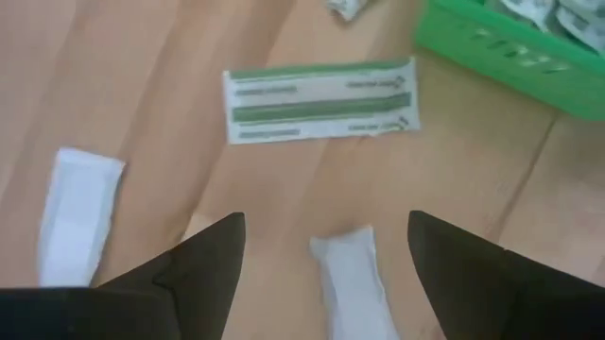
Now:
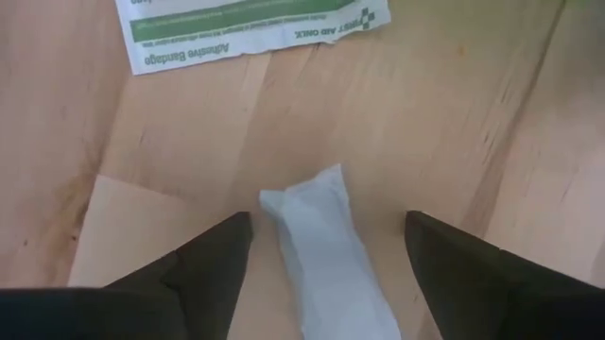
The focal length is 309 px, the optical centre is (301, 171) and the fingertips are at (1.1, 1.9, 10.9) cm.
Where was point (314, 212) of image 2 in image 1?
[349, 261]
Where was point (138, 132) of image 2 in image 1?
[227, 184]
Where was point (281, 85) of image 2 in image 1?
[333, 162]
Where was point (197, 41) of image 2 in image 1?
[278, 125]
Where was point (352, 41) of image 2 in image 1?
[389, 136]
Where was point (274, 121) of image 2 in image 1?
[326, 185]
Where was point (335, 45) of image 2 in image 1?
[376, 138]
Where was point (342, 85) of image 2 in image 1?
[379, 166]
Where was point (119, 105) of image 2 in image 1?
[216, 163]
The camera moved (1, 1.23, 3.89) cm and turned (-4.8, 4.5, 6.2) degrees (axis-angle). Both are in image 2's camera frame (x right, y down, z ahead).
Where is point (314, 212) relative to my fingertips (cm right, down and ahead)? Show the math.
Same point in image 1: (349, 261)
Lens distortion: small, but there's too little parallax to triangulate reliably
Estimated depth ≈ 10.9 cm
Right of the camera = (x − centre x) × depth / focal length = (314 − 301) × 10.9 / 309 = 0.5 cm
Down from the camera = (y − centre y) × depth / focal length = (212 − 171) × 10.9 / 309 = 1.4 cm
From the fingertips = (right, down, depth) − fingertips = (0.5, 1.4, 10.9) − (1.1, 1.9, 10.9) = (-0.6, -0.5, 0.0) cm
Between the fingers? yes
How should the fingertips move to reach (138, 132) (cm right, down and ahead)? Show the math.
Same point in image 1: (227, 184)
Lens distortion: small
With the camera's turn undone = (227, 184) rotated by (4.8, -4.5, -6.2) degrees = (201, 168)
Parallax in x = 201 − 138 = 63 px
Pixels from centre = 201 − 301 = -100 px
Depth = (focal length × move right − pixels from centre × move ahead) / parallax = (309 × 1 − (-100) × 3.89) / 63 = (309 − (-389)) / 63 = 698 / 63 = 11.1 cm
Right of the camera = (x − centre x) × depth / focal length = (138 − 301) × 11.1 / 309 = -5.9 cm
Down from the camera = (y − centre y) × depth / focal length = (132 − 171) × 11.1 / 309 = -1.4 cm
From the fingertips = (right, down, depth) − fingertips = (-5.9, -1.4, 11.1) − (1.1, 1.9, 10.9) = (-7.0, -3.3, 0.2) cm
Between the fingers? no
